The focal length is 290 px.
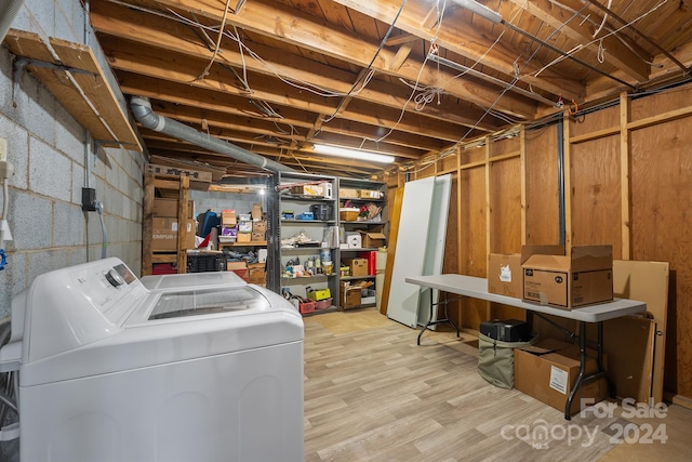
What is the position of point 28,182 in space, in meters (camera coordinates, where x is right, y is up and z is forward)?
(-1.07, 0.16, 0.97)

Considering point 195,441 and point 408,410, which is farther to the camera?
point 408,410

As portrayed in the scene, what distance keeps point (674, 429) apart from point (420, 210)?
281 cm

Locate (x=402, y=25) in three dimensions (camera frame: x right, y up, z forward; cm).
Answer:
(32, 115, 162)

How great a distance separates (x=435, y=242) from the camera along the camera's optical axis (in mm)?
3734

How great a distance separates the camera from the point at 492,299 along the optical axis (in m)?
2.21

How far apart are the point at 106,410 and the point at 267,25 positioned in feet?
6.11

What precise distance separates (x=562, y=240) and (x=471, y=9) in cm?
216

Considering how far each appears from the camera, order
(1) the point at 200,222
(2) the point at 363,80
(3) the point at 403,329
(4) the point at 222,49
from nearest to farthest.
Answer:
1. (4) the point at 222,49
2. (2) the point at 363,80
3. (3) the point at 403,329
4. (1) the point at 200,222

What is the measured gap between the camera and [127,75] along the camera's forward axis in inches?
88.0

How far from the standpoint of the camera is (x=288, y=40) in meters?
1.72

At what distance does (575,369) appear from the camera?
1935 mm

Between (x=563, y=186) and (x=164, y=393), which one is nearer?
(x=164, y=393)

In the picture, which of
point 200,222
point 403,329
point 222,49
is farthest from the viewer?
point 200,222

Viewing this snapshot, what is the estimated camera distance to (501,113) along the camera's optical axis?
9.82ft

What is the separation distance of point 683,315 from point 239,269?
4.34 m

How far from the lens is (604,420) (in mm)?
1851

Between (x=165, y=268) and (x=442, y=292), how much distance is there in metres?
3.25

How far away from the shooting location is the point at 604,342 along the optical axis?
2230 millimetres

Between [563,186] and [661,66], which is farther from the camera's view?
[563,186]

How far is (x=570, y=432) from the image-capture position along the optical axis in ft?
5.69

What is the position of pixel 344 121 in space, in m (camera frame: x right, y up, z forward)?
(-0.02, 1.23, 3.25)

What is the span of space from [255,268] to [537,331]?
3501 mm
